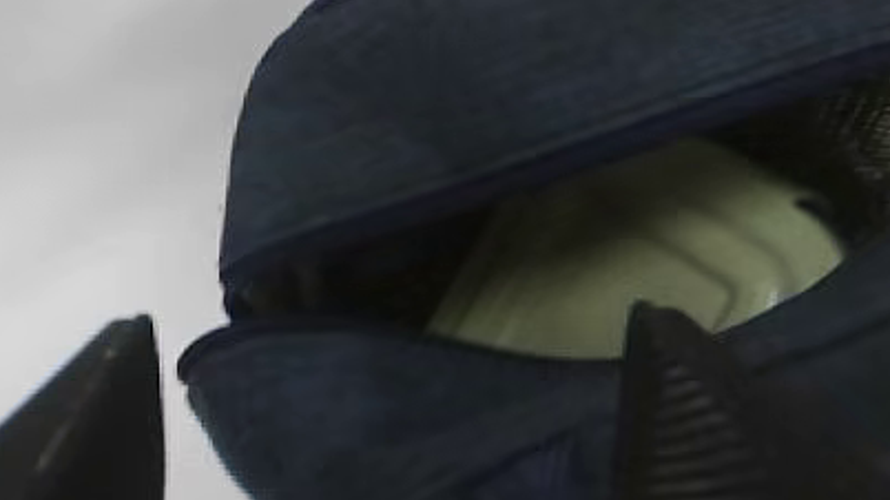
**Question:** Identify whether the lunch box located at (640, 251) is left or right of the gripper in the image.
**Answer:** right

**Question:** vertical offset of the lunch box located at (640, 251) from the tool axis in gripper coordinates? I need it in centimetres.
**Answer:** 5 centimetres down

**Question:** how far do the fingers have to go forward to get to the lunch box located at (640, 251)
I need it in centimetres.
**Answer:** 12 centimetres

